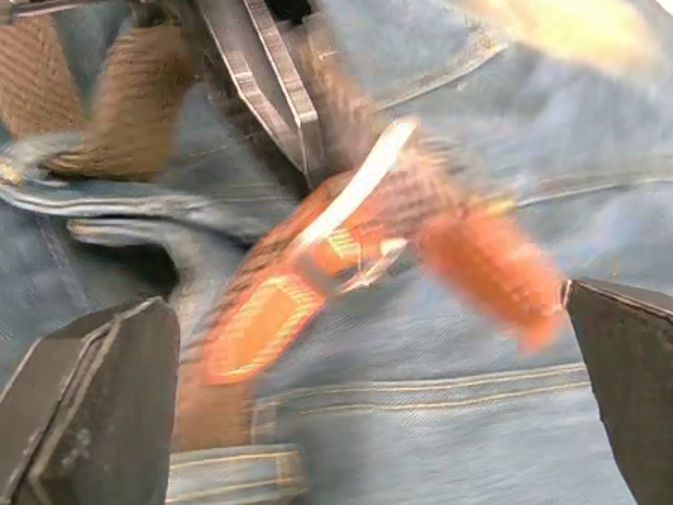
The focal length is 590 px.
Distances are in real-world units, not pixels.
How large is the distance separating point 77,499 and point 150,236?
0.123 m

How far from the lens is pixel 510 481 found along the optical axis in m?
0.188

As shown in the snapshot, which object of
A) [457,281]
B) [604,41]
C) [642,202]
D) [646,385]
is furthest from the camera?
[604,41]

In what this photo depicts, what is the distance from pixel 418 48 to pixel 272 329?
0.757ft

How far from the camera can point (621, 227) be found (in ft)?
0.925

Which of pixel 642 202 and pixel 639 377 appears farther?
pixel 642 202

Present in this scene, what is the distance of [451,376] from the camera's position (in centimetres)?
20.1

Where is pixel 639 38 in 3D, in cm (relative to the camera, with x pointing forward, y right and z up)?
(41.6, 20.9, 14.8)

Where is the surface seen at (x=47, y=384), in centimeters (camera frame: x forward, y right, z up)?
(6.5, -3.3, -1.5)

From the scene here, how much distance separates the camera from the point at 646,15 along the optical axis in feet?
1.460

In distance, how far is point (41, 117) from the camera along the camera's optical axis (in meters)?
0.192

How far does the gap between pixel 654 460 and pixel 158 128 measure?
15.5 cm

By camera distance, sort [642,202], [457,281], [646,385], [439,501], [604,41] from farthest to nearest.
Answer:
[604,41]
[642,202]
[439,501]
[457,281]
[646,385]

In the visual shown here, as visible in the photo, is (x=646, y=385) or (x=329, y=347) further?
(x=329, y=347)

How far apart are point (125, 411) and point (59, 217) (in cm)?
12.3

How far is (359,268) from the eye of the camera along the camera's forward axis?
12.8 cm

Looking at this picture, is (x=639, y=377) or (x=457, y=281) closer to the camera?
(x=639, y=377)

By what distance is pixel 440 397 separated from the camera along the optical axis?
19.6 cm

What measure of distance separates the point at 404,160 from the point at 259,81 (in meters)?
0.039

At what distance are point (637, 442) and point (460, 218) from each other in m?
0.055

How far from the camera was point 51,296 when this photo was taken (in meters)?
0.169

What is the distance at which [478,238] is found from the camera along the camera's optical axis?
11.9cm

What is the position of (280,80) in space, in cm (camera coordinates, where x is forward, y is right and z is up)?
(13.7, -1.3, 3.9)
